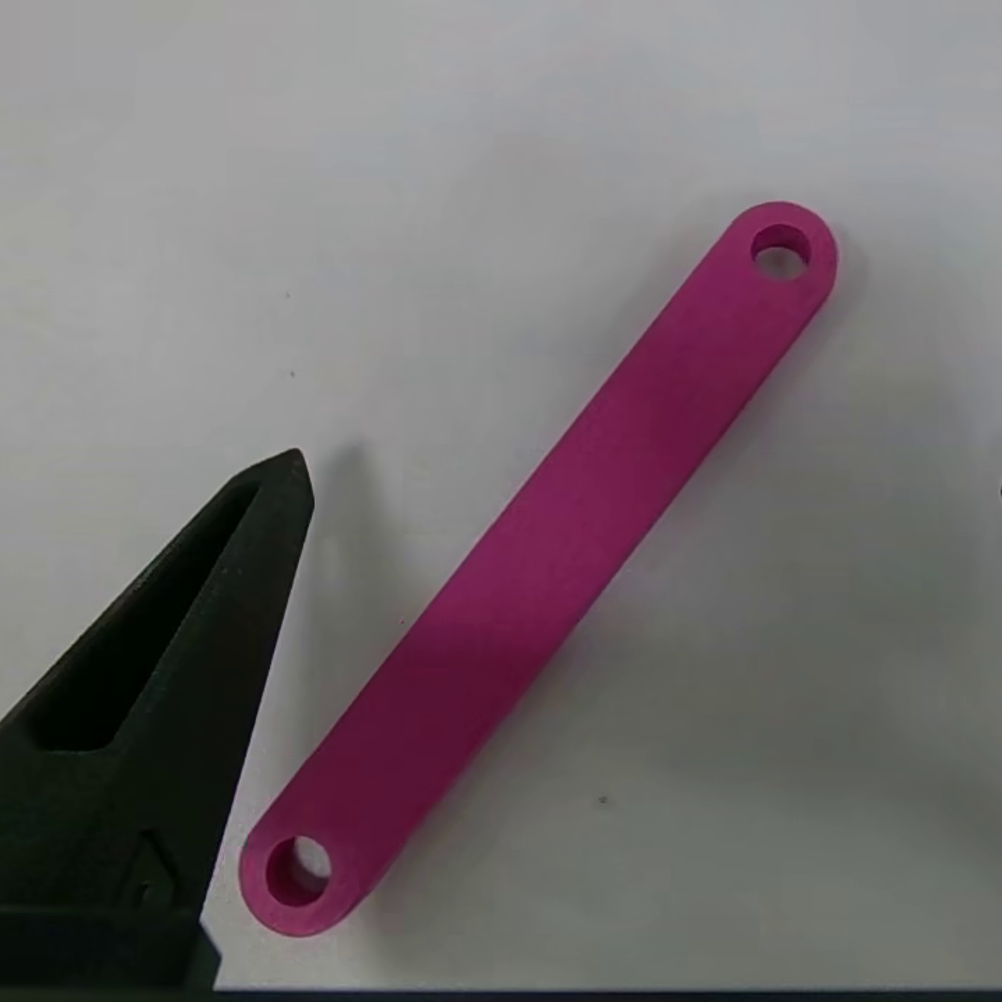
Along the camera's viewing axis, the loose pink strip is 13 cm out.
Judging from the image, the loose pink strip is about 13 cm long.
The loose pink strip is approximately 2 cm in width.
